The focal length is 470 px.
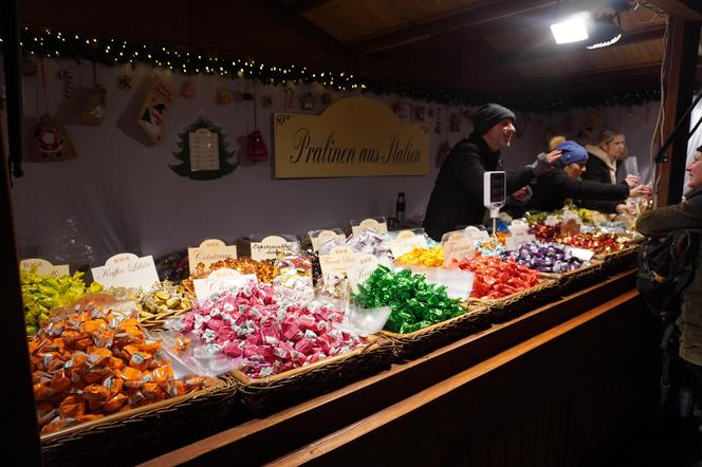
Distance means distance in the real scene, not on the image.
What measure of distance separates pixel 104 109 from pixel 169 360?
8.90ft

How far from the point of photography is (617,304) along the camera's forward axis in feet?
7.19

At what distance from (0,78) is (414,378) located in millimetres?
3064

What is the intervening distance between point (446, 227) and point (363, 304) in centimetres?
156

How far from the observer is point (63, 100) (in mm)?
3074

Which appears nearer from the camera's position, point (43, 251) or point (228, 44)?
point (43, 251)

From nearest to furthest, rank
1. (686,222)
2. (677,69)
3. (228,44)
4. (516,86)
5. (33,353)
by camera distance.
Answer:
(33,353) < (686,222) < (677,69) < (228,44) < (516,86)

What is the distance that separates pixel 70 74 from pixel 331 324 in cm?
281

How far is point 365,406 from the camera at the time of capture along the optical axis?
118 centimetres

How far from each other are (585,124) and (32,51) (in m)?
6.45

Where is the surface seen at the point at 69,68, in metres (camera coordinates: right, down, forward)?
(-1.85, -1.09, 3.06)

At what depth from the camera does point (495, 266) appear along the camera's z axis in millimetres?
1922

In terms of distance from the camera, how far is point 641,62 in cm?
554

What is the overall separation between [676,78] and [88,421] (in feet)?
9.93

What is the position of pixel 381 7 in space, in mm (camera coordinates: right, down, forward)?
(250, -1876, 3879)

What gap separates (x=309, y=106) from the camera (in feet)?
14.1

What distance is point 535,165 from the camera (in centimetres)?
272

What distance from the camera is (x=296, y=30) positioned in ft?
13.5

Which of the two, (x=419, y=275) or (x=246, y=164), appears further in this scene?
(x=246, y=164)

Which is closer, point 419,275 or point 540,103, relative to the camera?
point 419,275

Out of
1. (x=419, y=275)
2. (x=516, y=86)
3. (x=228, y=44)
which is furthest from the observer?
(x=516, y=86)

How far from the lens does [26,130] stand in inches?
118

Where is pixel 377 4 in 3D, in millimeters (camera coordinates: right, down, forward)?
(223, -1896, 3865)
